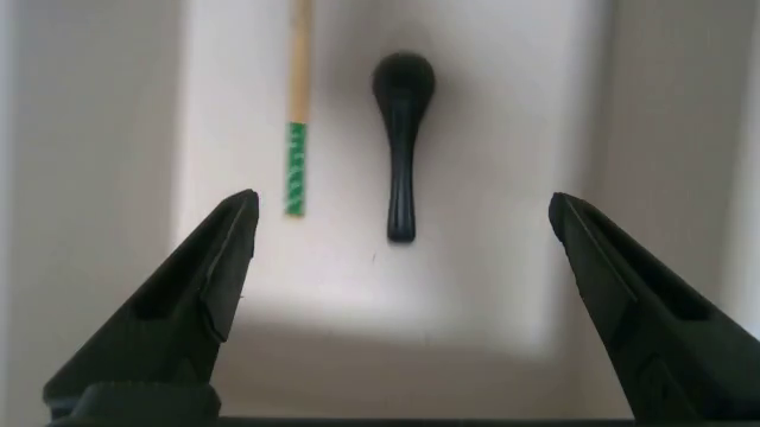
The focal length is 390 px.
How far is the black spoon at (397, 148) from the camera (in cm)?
29.7
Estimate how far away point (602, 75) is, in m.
0.29
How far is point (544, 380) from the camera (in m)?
0.31
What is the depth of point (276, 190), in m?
0.31
